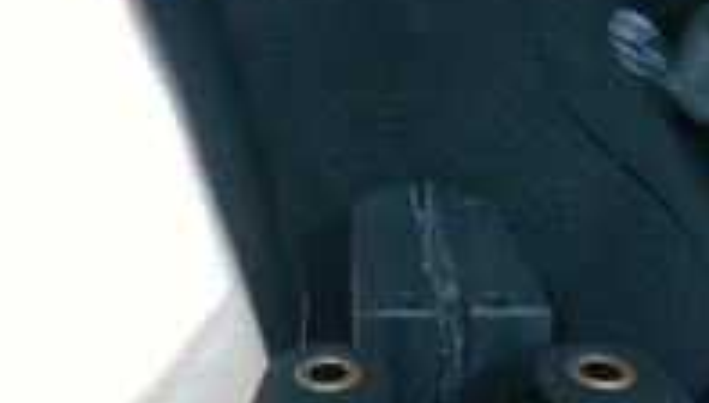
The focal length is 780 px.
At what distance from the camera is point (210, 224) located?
4.66 inches

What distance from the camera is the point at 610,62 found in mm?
122

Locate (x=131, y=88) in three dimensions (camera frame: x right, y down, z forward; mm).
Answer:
(-36, -18, 130)

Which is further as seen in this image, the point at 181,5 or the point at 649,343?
the point at 181,5

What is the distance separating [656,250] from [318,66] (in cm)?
5.3

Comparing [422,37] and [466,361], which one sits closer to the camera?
[466,361]

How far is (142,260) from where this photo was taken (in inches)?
4.67

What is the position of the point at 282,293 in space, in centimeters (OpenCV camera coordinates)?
(-1.0, 1.2, 10.5)

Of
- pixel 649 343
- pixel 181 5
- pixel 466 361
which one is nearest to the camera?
pixel 466 361

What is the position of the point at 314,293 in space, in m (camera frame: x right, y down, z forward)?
(-0.005, 0.012, 0.101)

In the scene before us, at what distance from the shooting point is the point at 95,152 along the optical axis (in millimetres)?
125

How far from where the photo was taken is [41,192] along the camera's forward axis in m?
0.121

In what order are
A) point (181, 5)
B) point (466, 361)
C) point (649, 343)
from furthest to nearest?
point (181, 5) → point (649, 343) → point (466, 361)

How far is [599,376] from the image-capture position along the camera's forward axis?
2.91 inches

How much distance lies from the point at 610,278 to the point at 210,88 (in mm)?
62

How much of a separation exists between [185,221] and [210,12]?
0.032 m

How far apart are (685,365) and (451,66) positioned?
0.172 ft

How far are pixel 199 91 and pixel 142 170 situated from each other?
0.017m

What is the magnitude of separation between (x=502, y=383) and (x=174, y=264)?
0.059 meters

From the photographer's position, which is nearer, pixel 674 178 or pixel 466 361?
pixel 466 361

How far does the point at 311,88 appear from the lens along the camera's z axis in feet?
0.365

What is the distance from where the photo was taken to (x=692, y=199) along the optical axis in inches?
4.34

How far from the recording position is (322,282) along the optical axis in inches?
3.98
